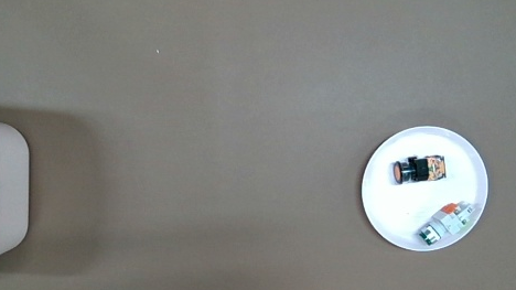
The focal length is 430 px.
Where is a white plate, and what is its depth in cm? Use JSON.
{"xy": [398, 208], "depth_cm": 64.4}
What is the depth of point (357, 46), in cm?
62.4
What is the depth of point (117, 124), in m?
0.647
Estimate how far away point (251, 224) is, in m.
0.658
